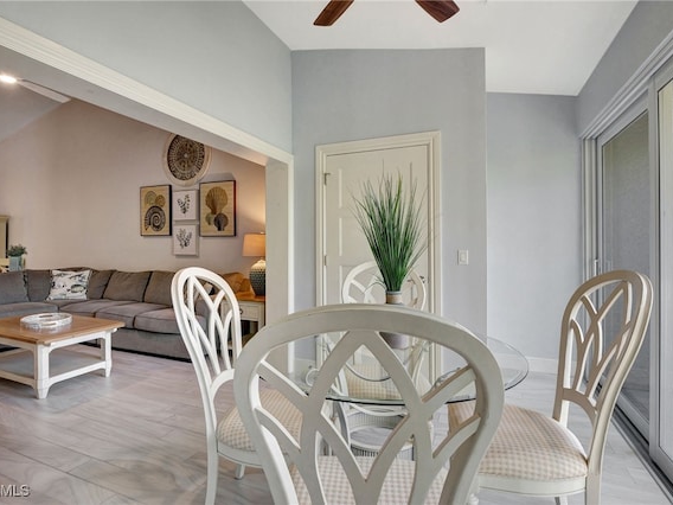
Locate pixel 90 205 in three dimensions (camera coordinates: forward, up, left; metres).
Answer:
(5.91, 0.73, 3.85)

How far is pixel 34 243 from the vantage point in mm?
6460

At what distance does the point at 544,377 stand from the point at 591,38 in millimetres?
2703

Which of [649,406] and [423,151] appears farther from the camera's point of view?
[423,151]

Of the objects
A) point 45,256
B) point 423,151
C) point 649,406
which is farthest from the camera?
point 45,256

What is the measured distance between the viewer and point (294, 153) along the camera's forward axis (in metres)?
3.55

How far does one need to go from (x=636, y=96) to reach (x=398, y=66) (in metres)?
1.66

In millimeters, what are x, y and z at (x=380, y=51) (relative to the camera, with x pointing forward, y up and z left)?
(3255, 1698, -373)

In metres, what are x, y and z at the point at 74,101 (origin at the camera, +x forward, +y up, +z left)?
(6.09, 2.44, 4.24)

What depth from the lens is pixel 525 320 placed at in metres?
3.64

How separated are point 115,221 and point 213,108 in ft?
13.0

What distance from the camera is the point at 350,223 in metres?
3.35

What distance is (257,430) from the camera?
2.52 ft

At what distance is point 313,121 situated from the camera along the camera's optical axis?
349 cm

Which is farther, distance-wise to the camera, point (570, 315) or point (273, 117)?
point (273, 117)

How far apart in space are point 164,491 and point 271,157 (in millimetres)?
2438

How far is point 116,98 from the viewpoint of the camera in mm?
2025

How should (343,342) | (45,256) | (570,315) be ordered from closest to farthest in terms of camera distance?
(343,342) < (570,315) < (45,256)

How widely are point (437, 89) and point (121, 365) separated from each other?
12.5 ft

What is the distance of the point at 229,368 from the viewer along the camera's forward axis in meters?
1.76

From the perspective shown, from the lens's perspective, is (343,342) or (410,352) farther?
(410,352)

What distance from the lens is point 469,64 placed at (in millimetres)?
3012

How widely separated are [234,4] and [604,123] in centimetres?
295
